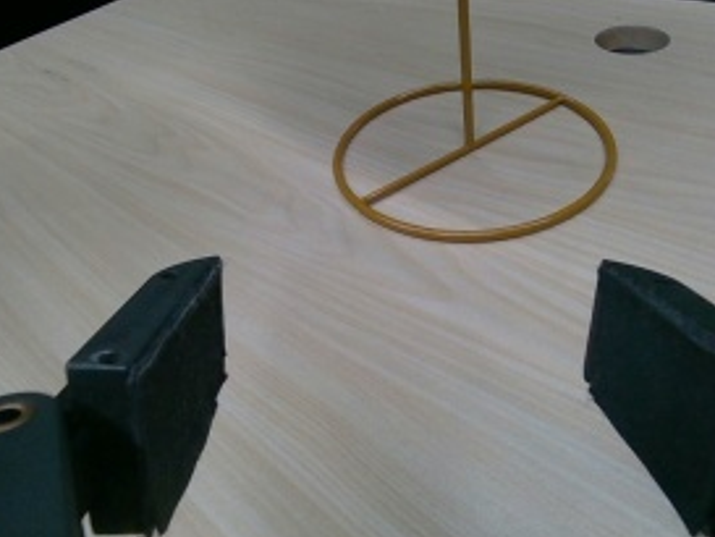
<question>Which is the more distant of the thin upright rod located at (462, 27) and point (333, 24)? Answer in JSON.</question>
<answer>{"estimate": "point (333, 24)"}</answer>
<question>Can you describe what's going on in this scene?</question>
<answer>Two dark gripper jaws reach in from the lower corners over a pale wood-grain table. Beyond them stands a golden wire object with a ring-shaped base, a crossbar and an upright rod. A round hole in the tabletop is visible near the upper right.</answer>
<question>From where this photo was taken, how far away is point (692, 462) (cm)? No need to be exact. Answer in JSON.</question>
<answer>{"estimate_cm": 8}</answer>
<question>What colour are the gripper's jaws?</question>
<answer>Very dark, nearly black</answer>
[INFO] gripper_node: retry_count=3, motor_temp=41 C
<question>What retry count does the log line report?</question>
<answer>The log line reports a retry count of 3.</answer>
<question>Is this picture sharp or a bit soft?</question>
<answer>A bit soft and grainy</answer>
